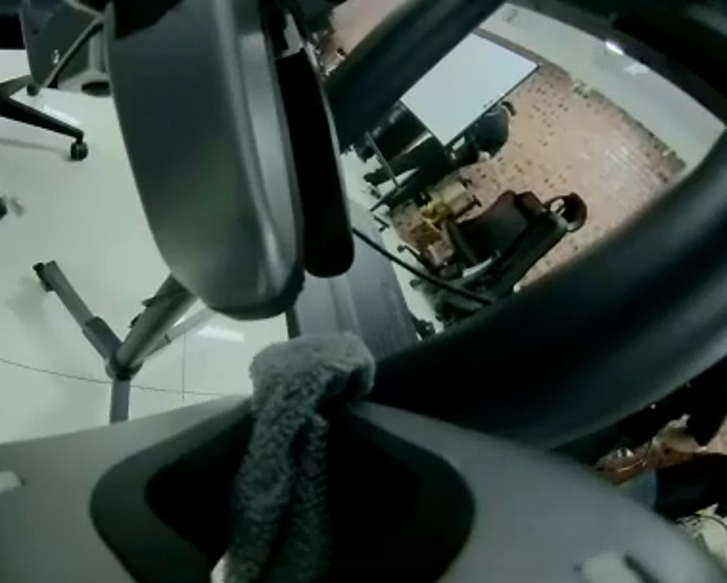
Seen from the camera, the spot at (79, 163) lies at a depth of 0.63 m.
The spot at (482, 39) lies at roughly 2.05 m from the camera.
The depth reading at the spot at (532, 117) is 2.78 m.
